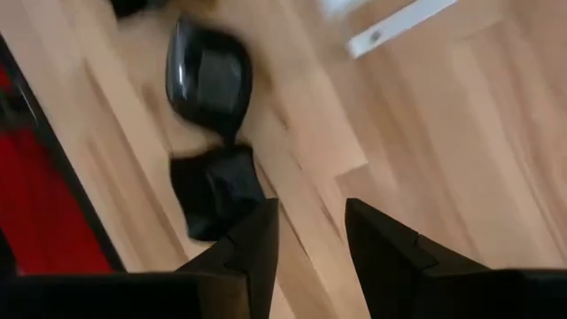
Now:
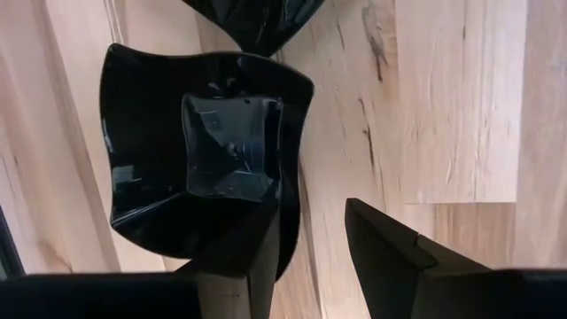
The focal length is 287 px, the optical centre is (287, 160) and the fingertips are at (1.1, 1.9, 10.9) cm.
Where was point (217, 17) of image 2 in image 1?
[209, 127]
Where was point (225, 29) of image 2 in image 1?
[213, 129]
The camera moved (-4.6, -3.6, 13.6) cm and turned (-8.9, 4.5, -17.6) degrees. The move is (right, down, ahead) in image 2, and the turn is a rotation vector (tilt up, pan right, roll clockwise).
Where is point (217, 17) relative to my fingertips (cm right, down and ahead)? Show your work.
Match in image 1: (209, 127)
Lens distortion: small
Corrected for the turn = (209, 127) rotated by (8.9, -4.5, 17.6) degrees = (203, 53)
Parallax in y = 53 − 17 = 36 px
Pixels from centre = 53 − 160 = -107 px
Depth = (focal length × move down − pixels from centre × move ahead) / parallax = (287 × (-3.6) − (-107) × 13.6) / 36 = (-1033.2 − (-1455.2)) / 36 = 422 / 36 = 11.7 cm
Right of the camera = (x − centre x) × depth / focal length = (217 − 287) × 11.7 / 287 = -2.9 cm
Down from the camera = (y − centre y) × depth / focal length = (17 − 160) × 11.7 / 287 = -5.8 cm
From the fingertips = (right, down, depth) − fingertips = (-2.9, -5.8, 11.7) − (1.1, 1.9, 10.9) = (-4.0, -7.7, 0.8) cm
Is that point where the fingertips would close? no
